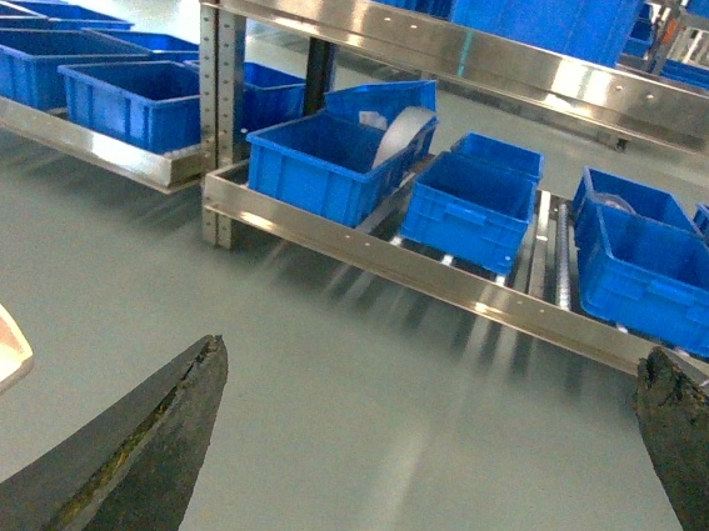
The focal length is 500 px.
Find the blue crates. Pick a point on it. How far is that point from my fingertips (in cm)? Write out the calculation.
Where the fingertips would meet: at (431, 353), depth ≈ 10.1 cm
Blue crates: at (470, 211), depth ≈ 126.2 cm
Ahead = object depth - fingertip depth = 126.2 - 10.1 = 116.1 cm
Right of the fingertips ≈ 20.2 cm
Down from the fingertips ≈ -9.7 cm
Total distance = √(ahead² + right² + down²) = √(116.1² + 20.2² + (-9.7)²) = 118.2 cm
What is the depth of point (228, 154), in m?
1.469
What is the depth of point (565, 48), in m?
0.954
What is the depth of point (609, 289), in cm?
117.6
